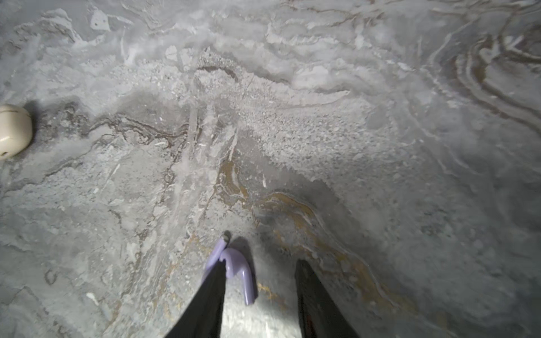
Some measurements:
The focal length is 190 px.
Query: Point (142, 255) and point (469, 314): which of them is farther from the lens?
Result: point (142, 255)
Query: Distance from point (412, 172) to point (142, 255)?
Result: 7.4 inches
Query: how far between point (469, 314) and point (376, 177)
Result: 2.8 inches
